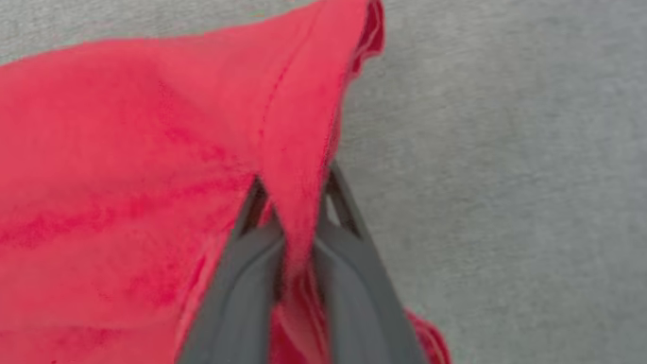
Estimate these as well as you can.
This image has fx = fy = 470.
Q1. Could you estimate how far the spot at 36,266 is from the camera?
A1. 18.1 centimetres

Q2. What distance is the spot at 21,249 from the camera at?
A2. 18.3 centimetres

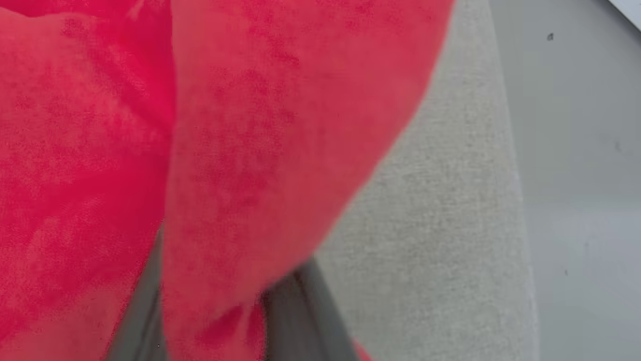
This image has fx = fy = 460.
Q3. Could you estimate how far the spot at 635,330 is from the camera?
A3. 83.5 centimetres

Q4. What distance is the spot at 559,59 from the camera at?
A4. 82.7 centimetres

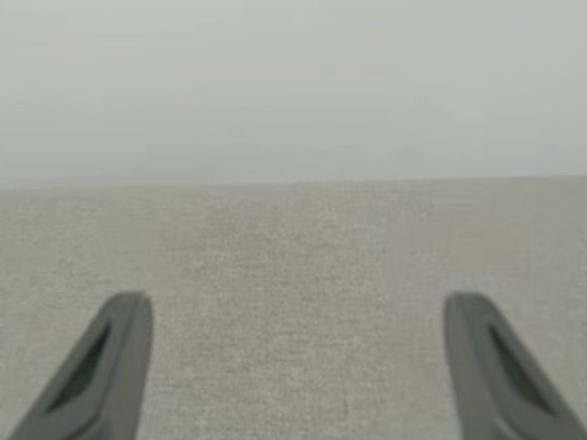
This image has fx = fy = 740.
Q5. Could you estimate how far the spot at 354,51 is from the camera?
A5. 65.3 centimetres

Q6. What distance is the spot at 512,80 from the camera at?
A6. 65.9 centimetres

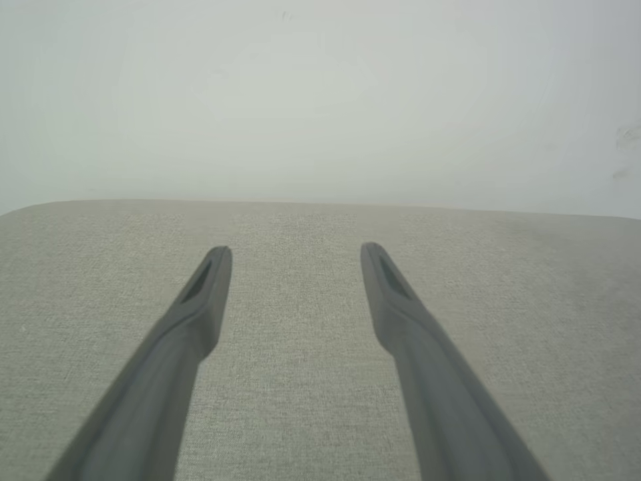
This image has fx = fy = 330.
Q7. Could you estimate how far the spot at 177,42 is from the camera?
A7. 52.4 centimetres

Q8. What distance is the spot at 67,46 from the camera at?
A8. 51.4 centimetres

